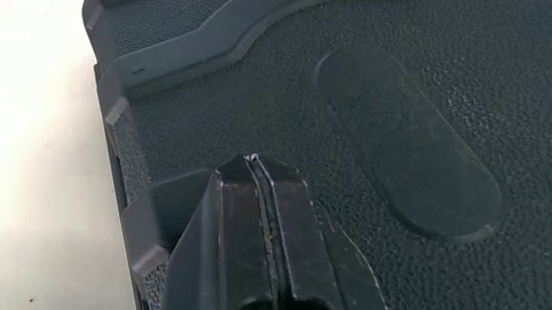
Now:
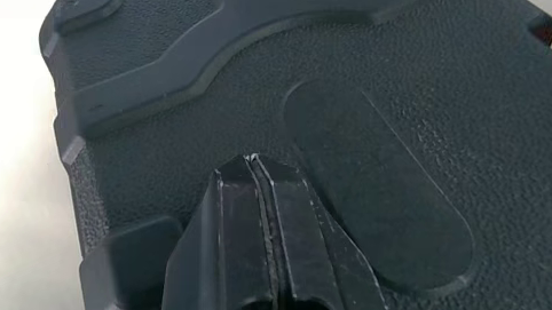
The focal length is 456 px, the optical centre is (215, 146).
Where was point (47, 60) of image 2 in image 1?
[90, 31]
